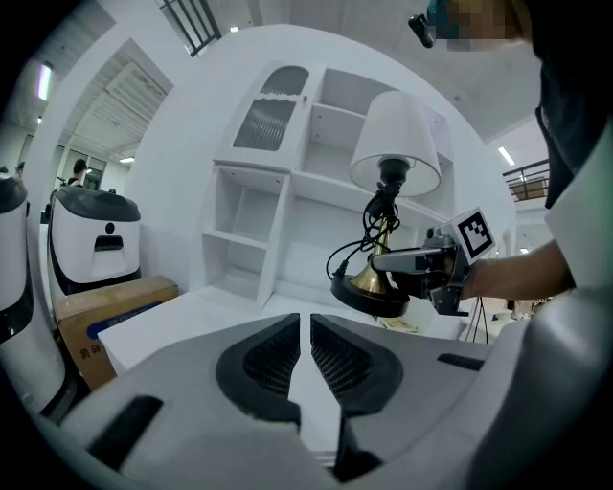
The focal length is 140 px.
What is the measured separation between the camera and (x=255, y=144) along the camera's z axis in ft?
1.418

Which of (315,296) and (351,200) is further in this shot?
(315,296)

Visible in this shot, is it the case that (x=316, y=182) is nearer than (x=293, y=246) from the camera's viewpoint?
Yes

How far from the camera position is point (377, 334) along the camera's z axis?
0.241ft

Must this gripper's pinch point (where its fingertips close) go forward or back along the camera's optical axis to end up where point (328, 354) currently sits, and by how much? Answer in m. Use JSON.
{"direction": "back", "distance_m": 0.026}

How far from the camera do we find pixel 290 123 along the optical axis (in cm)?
42.2

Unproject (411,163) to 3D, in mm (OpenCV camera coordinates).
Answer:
(193, -152, 213)

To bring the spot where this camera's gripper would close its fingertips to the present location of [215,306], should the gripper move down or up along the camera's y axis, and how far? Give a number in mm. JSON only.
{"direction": "down", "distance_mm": 161}

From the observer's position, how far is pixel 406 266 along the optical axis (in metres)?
0.176

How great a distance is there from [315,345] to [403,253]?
16.4 centimetres

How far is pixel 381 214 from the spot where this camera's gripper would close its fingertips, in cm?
19.5

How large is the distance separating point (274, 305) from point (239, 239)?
30.2cm

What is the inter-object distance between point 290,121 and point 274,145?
118mm

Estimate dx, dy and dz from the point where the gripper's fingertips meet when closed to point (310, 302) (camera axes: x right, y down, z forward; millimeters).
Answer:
(9, 230, 567)

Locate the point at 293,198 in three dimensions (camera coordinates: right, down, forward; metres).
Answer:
(-0.063, -0.212, 0.641)

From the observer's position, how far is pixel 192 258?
0.451 metres

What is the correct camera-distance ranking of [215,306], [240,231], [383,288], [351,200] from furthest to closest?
1. [240,231]
2. [351,200]
3. [215,306]
4. [383,288]

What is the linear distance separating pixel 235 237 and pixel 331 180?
0.370 metres

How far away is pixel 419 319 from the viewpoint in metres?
0.546

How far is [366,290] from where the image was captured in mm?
197

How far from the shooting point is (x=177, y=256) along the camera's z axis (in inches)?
26.93

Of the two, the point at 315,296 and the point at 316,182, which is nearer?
the point at 316,182

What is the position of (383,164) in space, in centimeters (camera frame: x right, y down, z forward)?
(13.3, -14.1, 21.6)

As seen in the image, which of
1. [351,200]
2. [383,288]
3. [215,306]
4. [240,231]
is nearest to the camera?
[383,288]

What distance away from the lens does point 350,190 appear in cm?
46.5

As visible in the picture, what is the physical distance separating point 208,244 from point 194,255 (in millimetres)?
69

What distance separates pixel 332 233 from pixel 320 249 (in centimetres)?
10.1
